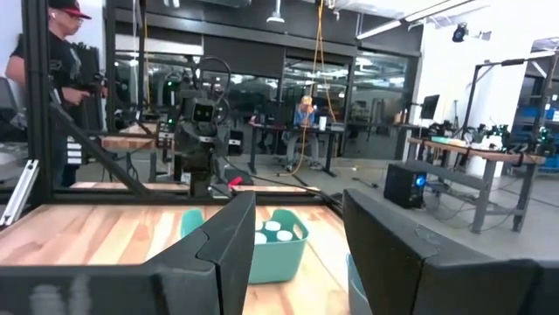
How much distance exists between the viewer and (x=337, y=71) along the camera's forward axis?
4650 mm

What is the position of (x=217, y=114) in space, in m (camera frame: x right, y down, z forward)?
(-0.132, -0.089, 0.615)

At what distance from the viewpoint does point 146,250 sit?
50.7 cm

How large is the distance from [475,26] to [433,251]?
17.391 ft

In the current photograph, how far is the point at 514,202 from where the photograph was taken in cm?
324.2

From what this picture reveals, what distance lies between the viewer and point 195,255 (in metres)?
0.061

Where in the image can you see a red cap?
(67, 6)

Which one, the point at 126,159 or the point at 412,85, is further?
the point at 412,85

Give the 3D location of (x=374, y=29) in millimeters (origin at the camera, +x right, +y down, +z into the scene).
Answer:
(1563, -2039, 4579)

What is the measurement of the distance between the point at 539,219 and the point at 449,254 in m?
4.354

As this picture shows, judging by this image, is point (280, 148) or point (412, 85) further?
point (412, 85)

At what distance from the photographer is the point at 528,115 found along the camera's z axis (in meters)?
4.201

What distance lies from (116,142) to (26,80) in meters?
1.119

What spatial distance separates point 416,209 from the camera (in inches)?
127.18

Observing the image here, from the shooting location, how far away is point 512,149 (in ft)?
9.008

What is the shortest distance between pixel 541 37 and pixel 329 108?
8.829ft

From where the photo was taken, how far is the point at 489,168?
8.768ft

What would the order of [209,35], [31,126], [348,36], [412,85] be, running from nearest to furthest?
[31,126] → [209,35] → [348,36] → [412,85]
